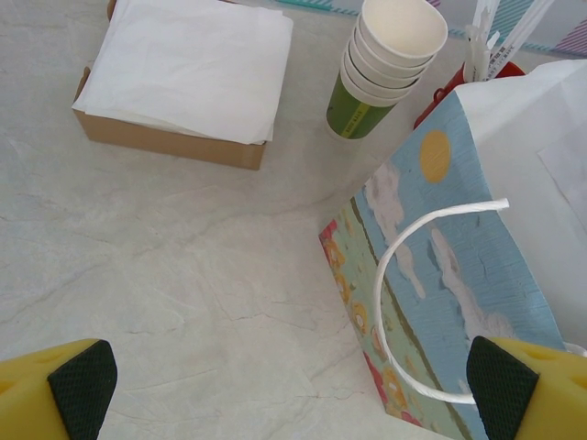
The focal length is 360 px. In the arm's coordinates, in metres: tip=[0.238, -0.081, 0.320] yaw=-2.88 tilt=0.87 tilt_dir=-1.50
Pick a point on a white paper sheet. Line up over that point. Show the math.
White paper sheet: pixel (184, 66)
Spot straight below the gripper: (225, 368)
Error right in the picture ≈ -0.070 m
Error up in the picture ≈ 0.321 m
Picture right, in the arm's axes = (cos(yaw), sin(yaw)) = (cos(-2.88), sin(-2.88)) = (-0.966, -0.259)
Picture up, in the arm's axes = (-sin(yaw), cos(yaw)) = (0.259, -0.966)
Move = error right × picture right + error up × picture up = -0.070 × (-0.966, -0.259) + 0.321 × (0.259, -0.966) = (0.151, -0.292) m
Target = tip + move = (0.238, -0.081) + (0.151, -0.292) = (0.389, -0.373) m
Length of the move = √(0.151² + (-0.292)²) = 0.329 m
Lined up before the move (within 0.02 m)? 0.329 ≥ 0.02, so no
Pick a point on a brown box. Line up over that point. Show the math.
Brown box: pixel (106, 130)
Spot straight below the gripper: (225, 368)
Error right in the picture ≈ -0.148 m
Error up in the picture ≈ 0.246 m
Picture right, in the arm's axes = (cos(yaw), sin(yaw)) = (cos(-2.88), sin(-2.88)) = (-0.966, -0.259)
Picture up, in the arm's axes = (-sin(yaw), cos(yaw)) = (0.259, -0.966)
Move = error right × picture right + error up × picture up = -0.148 × (-0.966, -0.259) + 0.246 × (0.259, -0.966) = (0.207, -0.199) m
Target = tip + move = (0.238, -0.081) + (0.207, -0.199) = (0.445, -0.280) m
Length of the move = √(0.207² + (-0.199)²) = 0.287 m
Lined up before the move (within 0.02 m)? 0.287 ≥ 0.02, so no
